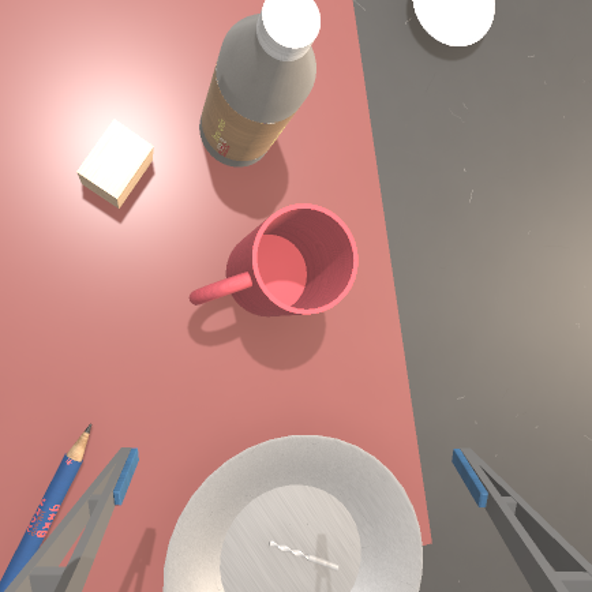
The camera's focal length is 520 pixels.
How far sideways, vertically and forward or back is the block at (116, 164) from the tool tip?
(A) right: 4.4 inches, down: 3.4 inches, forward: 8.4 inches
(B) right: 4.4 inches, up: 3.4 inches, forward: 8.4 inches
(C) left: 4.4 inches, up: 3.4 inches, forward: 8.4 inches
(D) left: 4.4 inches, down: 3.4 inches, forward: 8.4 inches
C
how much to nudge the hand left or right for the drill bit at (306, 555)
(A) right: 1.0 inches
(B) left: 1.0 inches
A
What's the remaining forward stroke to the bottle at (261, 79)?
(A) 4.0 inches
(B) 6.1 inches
B
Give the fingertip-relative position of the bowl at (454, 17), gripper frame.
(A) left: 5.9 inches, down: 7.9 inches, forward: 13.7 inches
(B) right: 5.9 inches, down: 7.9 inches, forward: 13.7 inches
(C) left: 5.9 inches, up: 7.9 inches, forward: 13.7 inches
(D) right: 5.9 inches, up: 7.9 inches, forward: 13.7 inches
D
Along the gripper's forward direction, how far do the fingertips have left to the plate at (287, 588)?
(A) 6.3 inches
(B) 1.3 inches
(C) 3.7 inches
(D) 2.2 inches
A
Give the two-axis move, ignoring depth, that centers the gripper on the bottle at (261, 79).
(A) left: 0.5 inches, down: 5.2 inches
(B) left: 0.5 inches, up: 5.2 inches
B
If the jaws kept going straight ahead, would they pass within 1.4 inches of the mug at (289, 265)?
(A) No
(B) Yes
B
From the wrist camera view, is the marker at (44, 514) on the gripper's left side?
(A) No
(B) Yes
B
